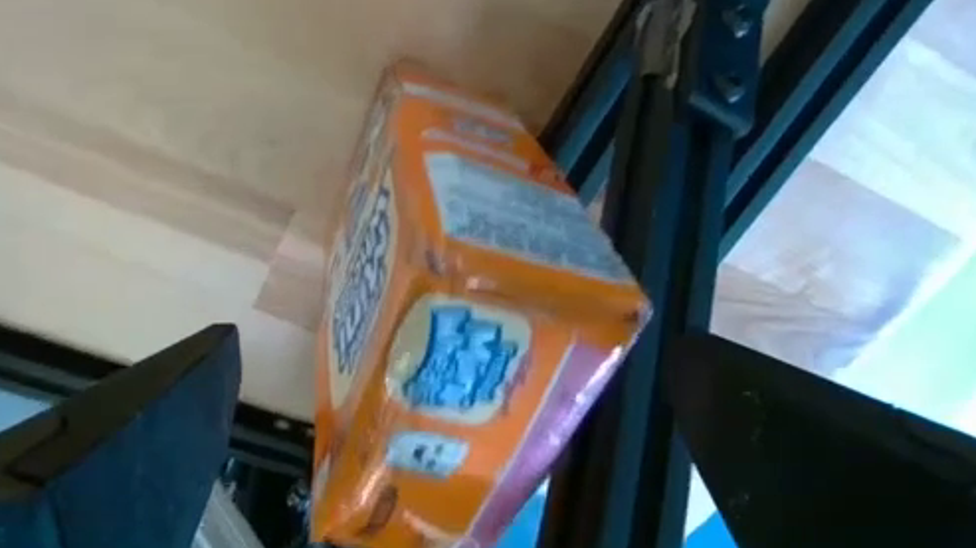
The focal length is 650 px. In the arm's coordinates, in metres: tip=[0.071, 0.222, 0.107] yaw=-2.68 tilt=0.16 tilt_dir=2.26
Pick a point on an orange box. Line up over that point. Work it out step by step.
Orange box: at (460, 289)
Spot straight below the gripper: (461, 354)
Error right in the image ~ -0.002 m
Error up in the image ~ 0.014 m
Image right, in the arm's axes = (cos(yaw), sin(yaw)) = (cos(-2.68), sin(-2.68)) = (-0.895, -0.445)
Image up, in the arm's axes = (-sin(yaw), cos(yaw)) = (0.445, -0.895)
Move = error right * image right + error up * image up = -0.002 * (-0.895, -0.445) + 0.014 * (0.445, -0.895) = (0.008, -0.012) m
Target = tip + move = (0.071, 0.222) + (0.008, -0.012) = (0.079, 0.210) m
Distance to move = sqrt(0.008**2 + (-0.012)**2) = 0.014 m
Lined up already (within 0.02 m)? 0.014 < 0.02, so yes
